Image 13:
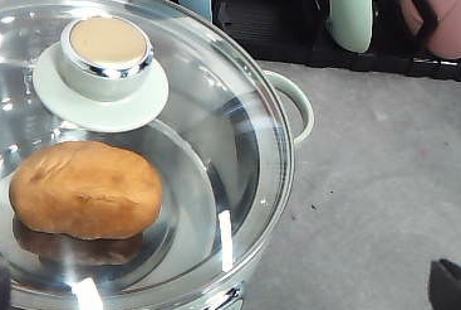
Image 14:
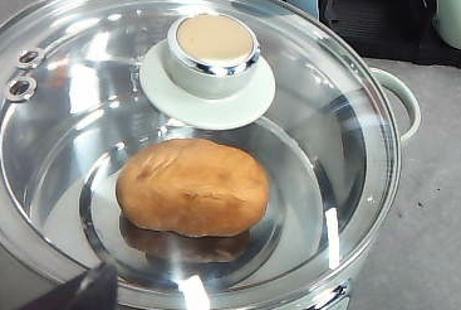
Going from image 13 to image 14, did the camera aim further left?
yes

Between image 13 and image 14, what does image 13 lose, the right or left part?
left

